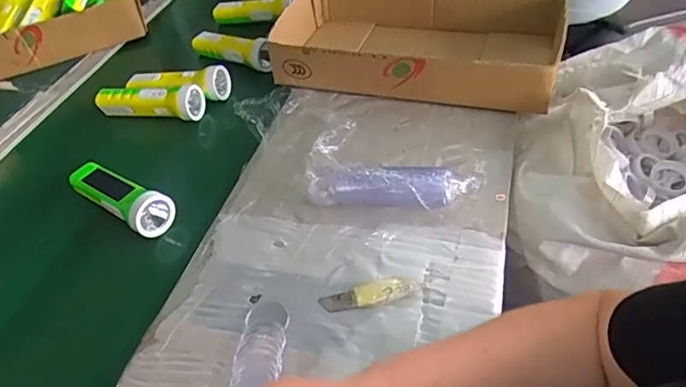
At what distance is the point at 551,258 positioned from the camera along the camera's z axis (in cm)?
57.3

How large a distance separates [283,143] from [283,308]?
232 mm

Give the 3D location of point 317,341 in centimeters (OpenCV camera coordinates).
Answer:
(-2.4, 14.1, 48.8)

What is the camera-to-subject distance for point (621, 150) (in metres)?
0.710

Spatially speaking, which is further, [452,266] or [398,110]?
[398,110]

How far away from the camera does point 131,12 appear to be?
2.599 ft

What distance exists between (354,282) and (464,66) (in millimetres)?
289

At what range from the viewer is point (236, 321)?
0.512 meters

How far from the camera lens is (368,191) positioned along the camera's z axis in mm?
573

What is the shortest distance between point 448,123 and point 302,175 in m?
0.203

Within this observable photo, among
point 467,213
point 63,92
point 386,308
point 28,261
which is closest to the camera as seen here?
point 386,308

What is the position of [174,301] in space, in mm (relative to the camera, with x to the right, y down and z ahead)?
(-176, 113, 532)

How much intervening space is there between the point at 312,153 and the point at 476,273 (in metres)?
0.225

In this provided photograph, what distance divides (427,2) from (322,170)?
0.276 meters

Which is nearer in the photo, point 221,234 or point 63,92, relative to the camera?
point 221,234

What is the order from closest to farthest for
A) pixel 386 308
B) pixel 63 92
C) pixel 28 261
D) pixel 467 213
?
pixel 386 308
pixel 467 213
pixel 28 261
pixel 63 92

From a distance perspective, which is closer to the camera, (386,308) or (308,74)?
(386,308)

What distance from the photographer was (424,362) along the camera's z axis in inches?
13.63

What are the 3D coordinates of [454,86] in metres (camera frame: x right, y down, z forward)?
(0.141, -0.136, 0.645)

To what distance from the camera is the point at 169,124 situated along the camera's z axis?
2.433 feet

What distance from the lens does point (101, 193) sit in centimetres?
60.1

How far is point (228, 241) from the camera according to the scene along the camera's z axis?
1.890 feet

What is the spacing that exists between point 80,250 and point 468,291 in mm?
468
